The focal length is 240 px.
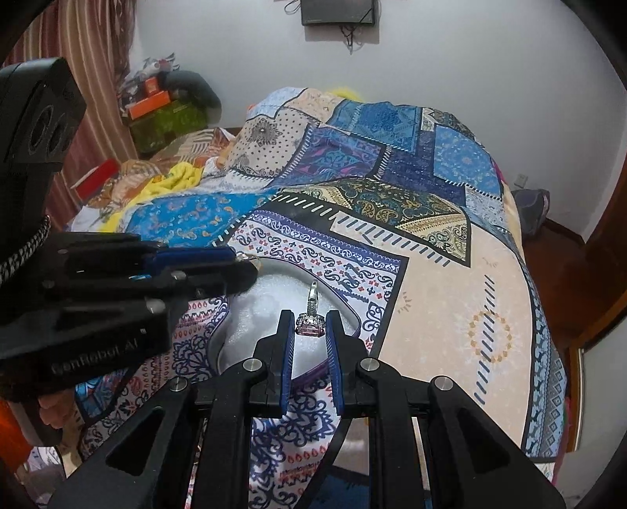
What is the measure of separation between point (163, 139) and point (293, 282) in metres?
1.60

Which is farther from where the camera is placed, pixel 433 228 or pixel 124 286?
pixel 433 228

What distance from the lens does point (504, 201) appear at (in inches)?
17.01

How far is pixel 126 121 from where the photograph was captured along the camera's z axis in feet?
3.81

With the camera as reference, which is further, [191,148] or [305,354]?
[191,148]

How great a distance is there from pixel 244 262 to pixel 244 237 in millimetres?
115

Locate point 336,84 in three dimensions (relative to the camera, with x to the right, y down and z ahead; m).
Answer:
(0.180, -1.006, 1.128)

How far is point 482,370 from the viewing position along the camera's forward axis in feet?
0.48

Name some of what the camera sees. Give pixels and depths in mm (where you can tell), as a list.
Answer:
- silver ring [311,320]
- box [266,309]: 168 mm
- yellow cloth [172,180]: 552 mm

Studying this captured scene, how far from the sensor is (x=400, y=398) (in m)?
0.06

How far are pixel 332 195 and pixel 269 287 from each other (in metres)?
0.14

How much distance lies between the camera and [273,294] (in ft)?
0.57

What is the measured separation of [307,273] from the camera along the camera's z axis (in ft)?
0.58

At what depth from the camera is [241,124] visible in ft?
4.99

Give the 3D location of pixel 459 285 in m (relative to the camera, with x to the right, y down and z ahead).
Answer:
(0.153, 0.027, 0.206)

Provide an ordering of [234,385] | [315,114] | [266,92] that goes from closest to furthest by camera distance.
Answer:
[234,385], [315,114], [266,92]

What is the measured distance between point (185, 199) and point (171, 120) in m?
1.41

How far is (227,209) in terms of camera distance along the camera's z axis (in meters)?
0.29
